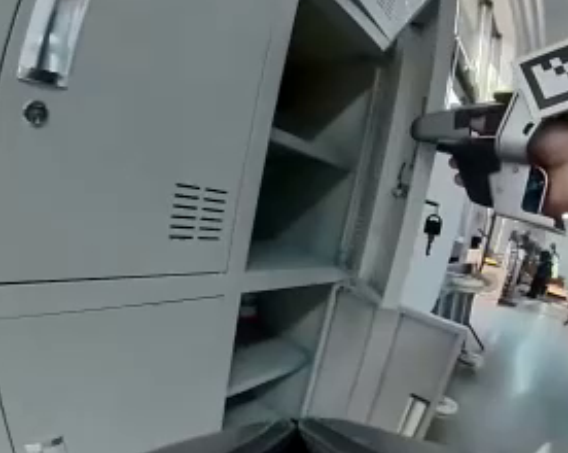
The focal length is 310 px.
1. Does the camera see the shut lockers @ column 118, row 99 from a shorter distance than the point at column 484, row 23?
yes
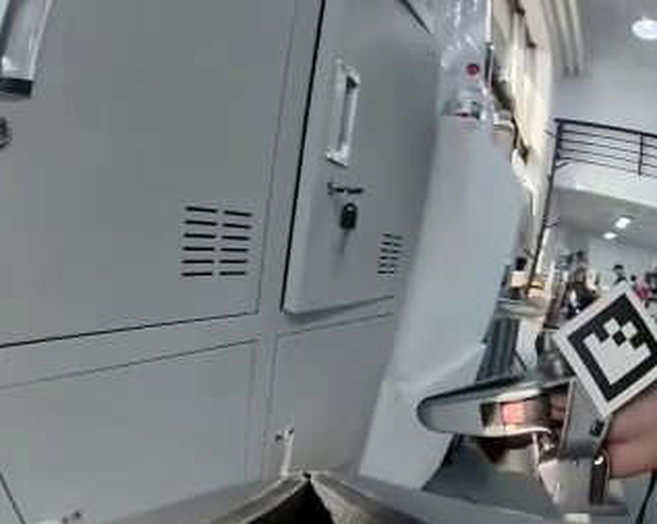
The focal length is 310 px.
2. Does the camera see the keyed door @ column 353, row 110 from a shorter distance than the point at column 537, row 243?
yes
